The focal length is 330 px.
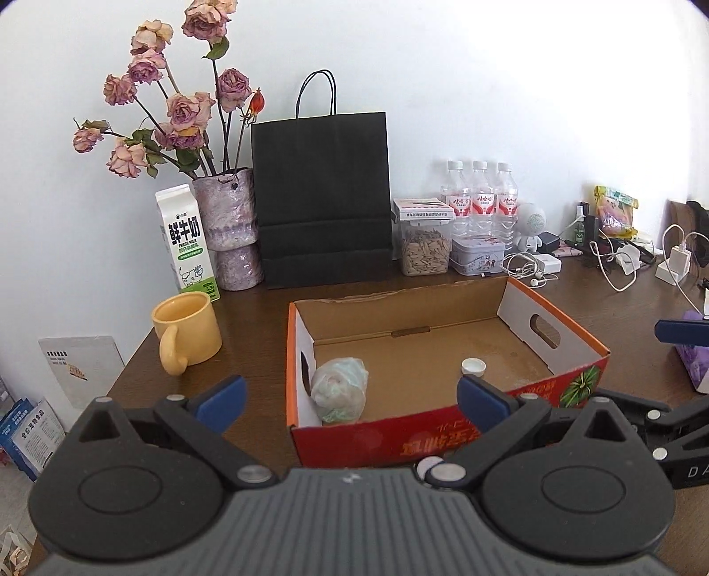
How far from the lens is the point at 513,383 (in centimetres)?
35.5

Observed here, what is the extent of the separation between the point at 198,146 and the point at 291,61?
0.284 meters

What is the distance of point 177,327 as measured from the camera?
39.6 centimetres

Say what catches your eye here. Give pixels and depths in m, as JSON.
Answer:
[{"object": "box", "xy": [443, 436], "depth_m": 0.258}, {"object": "crumpled bag", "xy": [339, 390], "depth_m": 0.312}]

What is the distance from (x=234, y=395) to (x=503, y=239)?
73.1 centimetres

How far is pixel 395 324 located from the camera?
46.9 cm

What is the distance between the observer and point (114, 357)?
32.82 inches

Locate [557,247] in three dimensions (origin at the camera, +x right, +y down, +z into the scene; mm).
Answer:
(527, -125, 728)

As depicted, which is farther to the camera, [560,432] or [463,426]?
[463,426]

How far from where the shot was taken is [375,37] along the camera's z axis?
0.545m

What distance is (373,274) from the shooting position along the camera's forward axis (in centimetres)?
65.4

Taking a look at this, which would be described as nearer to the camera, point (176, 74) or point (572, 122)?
point (176, 74)

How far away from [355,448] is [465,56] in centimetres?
77.5

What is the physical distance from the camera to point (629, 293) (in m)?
0.523

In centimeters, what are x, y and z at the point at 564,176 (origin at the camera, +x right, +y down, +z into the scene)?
(55.8, -31.4, 69.9)

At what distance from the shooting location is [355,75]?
58.4 cm

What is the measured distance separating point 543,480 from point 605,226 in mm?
975

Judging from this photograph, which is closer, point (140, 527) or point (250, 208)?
point (140, 527)
